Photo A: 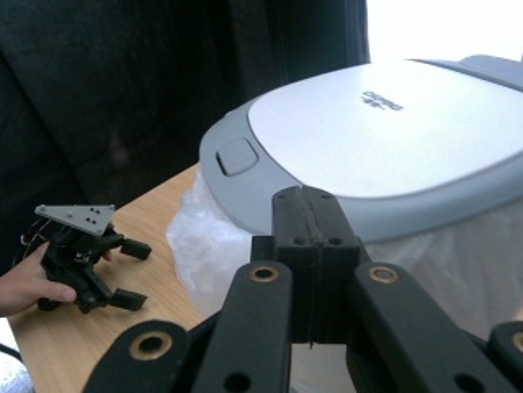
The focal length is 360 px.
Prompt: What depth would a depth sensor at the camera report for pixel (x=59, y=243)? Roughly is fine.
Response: About 16 inches

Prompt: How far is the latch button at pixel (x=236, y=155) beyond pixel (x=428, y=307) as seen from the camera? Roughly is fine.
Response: About 6 inches

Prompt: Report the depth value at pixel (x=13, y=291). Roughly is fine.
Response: About 16 inches

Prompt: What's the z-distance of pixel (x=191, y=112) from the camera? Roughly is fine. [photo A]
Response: About 60 inches

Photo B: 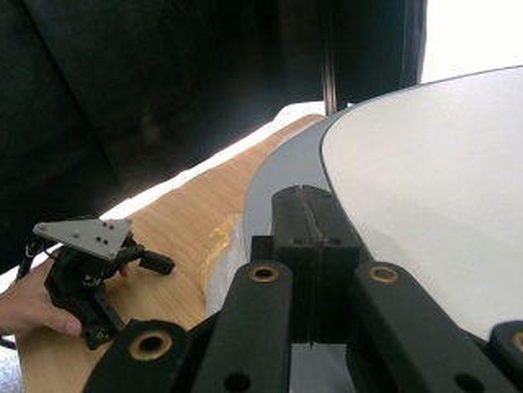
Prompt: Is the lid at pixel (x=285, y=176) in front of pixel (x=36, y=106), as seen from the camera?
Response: Yes

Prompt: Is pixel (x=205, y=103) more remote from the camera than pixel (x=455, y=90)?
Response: Yes

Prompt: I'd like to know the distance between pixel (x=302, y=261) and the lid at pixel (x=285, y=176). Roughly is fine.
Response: About 3 inches

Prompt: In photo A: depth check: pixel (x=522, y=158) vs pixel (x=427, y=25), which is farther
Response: Pixel (x=427, y=25)

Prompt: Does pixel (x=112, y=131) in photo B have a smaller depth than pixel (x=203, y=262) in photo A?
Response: No

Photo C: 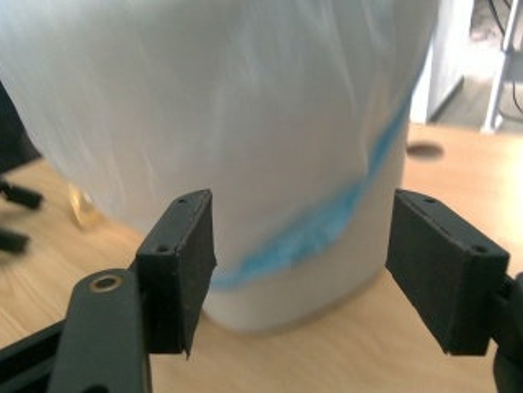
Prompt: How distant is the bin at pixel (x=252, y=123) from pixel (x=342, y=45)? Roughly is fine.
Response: About 2 inches

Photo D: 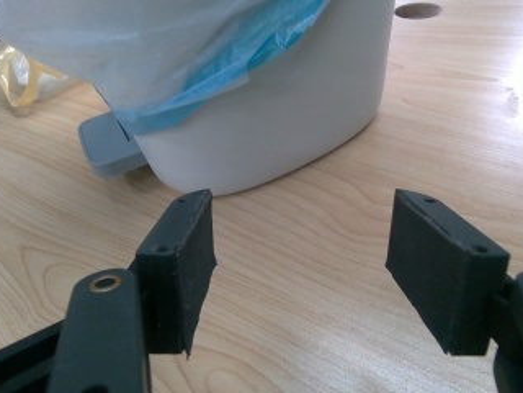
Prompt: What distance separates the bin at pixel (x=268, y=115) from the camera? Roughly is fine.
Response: About 7 inches

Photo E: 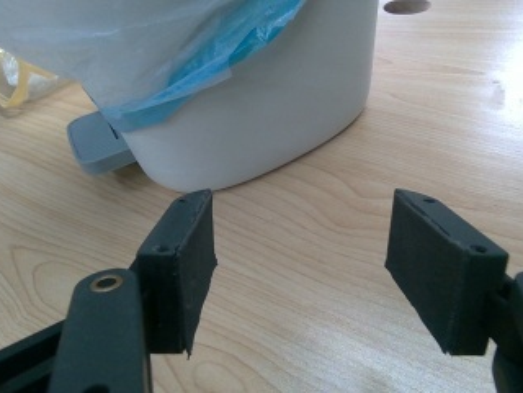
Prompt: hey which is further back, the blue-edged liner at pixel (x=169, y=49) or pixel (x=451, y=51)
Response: Pixel (x=451, y=51)

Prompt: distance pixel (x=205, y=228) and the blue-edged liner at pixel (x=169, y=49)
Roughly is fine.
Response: About 4 inches

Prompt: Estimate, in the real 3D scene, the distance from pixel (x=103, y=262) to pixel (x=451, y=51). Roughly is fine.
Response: About 12 inches

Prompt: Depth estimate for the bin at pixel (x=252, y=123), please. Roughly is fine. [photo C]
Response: About 6 inches

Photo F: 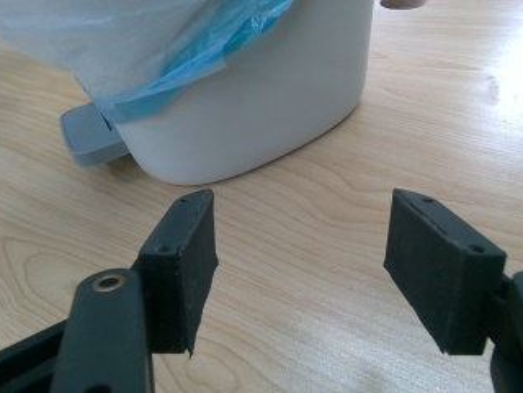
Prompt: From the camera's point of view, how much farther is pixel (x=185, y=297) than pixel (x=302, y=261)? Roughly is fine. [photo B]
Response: About 14 inches

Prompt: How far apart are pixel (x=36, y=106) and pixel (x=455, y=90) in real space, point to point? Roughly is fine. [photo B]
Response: About 47 inches

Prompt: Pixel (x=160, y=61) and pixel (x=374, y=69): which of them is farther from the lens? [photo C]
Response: Pixel (x=374, y=69)

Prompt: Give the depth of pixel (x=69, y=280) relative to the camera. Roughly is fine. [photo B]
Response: About 14 inches

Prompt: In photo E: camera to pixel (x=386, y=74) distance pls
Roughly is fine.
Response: About 11 inches

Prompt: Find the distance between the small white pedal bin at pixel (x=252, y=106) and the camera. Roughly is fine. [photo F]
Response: About 8 inches

